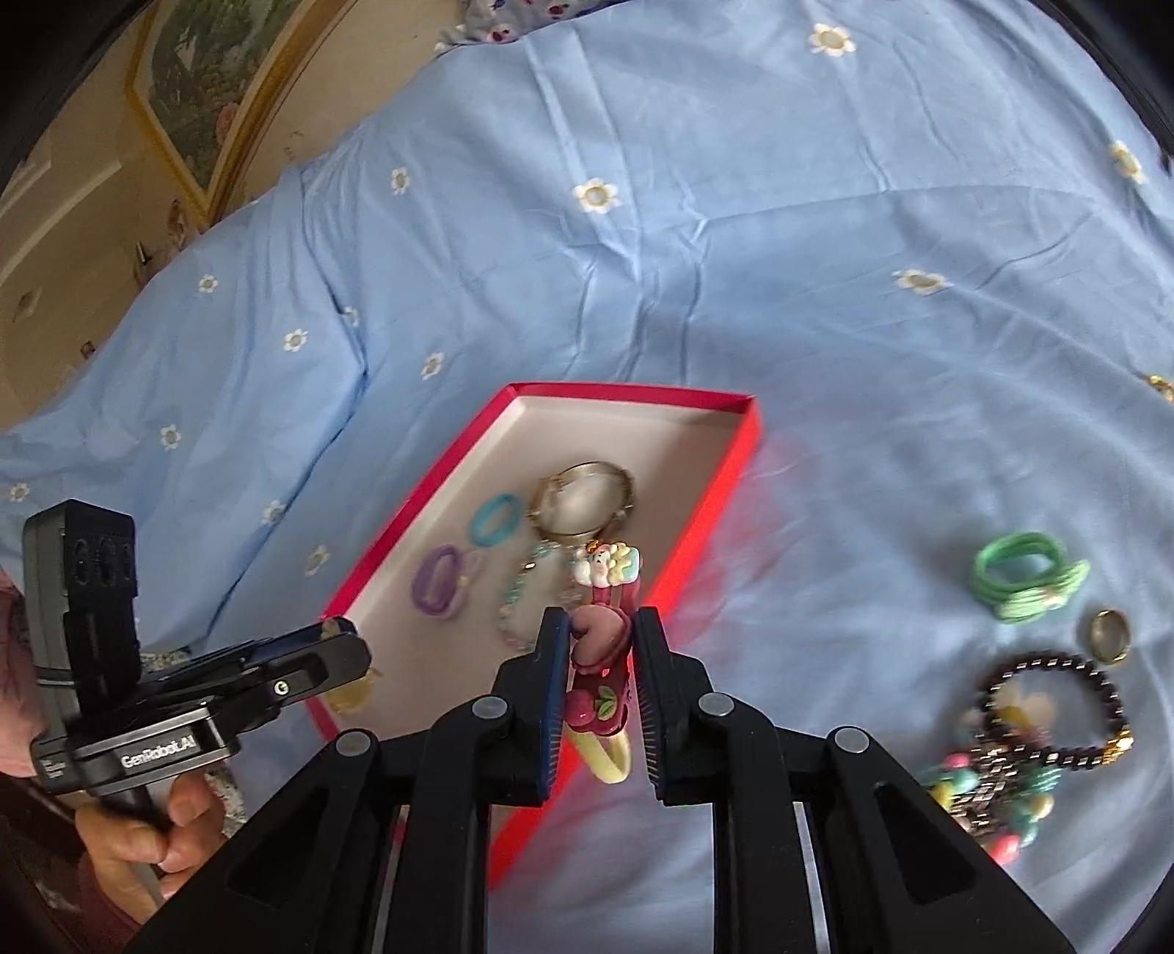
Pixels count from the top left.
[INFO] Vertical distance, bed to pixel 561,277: 54 mm
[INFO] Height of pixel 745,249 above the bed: 33 mm
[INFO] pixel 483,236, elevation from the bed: 134 mm
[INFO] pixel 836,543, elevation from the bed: 0 mm
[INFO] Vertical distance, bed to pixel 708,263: 28 mm
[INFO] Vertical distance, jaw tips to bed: 68 mm
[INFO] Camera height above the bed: 175 mm
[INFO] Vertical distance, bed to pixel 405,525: 24 mm
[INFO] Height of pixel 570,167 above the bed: 163 mm
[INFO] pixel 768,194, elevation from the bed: 73 mm
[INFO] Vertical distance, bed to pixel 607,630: 75 mm
